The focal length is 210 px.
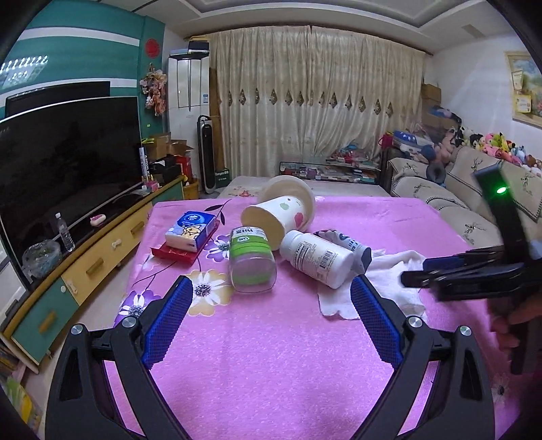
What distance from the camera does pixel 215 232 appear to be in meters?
0.337

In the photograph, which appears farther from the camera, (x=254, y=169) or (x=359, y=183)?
(x=254, y=169)

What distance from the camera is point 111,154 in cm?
127.2

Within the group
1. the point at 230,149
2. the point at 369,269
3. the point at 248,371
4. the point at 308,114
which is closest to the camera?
the point at 248,371

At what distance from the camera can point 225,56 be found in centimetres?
211.2

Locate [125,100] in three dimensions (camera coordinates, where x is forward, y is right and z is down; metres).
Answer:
(1.239, -1.235, -1.057)

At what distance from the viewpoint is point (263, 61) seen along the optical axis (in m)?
2.125

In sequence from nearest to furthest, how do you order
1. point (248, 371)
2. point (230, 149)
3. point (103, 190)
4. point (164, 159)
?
point (248, 371), point (103, 190), point (164, 159), point (230, 149)

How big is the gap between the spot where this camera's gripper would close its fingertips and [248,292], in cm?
10.6

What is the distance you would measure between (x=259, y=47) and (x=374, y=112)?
1750 millimetres

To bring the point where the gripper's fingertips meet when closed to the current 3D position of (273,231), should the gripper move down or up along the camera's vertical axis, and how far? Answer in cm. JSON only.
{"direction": "up", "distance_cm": 2.4}

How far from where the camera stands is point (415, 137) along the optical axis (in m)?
1.762

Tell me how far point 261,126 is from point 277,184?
255.8cm

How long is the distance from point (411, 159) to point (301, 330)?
2.360 metres

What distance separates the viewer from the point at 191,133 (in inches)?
85.39

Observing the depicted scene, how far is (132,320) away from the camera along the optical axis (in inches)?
2.53

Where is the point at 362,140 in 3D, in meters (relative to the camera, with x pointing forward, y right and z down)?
(2.469, 1.273, -1.120)

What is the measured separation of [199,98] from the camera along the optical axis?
6.757 ft

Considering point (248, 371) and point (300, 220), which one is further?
point (300, 220)

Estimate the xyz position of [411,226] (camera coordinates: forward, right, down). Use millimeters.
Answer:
(342, 281, 6)

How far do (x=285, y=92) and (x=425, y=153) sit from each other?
6.231ft

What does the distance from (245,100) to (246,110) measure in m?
0.146

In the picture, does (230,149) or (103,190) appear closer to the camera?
(103,190)

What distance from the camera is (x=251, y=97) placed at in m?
2.379

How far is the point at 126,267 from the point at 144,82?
1897mm

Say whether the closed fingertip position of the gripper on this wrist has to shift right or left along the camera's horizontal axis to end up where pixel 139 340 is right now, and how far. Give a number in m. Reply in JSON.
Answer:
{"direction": "left", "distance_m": 0.048}

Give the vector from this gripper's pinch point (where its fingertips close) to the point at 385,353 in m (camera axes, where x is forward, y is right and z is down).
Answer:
(-0.068, 0.047, 0.018)
